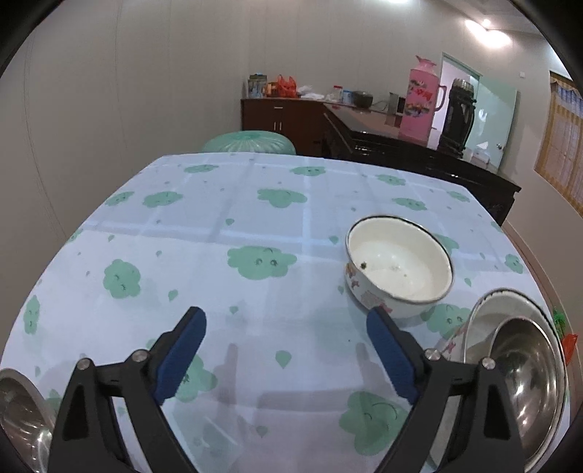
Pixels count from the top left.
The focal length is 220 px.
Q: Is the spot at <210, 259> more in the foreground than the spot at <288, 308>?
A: no
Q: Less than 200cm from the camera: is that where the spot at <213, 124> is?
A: yes
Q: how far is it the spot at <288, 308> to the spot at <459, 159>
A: 86.2cm
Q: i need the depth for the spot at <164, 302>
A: 17.7cm
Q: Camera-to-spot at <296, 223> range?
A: 26.8cm
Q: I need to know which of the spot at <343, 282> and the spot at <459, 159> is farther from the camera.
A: the spot at <459, 159>
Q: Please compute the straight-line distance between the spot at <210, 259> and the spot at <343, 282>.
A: 13.3cm
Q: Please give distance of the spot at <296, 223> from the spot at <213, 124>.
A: 159.8cm
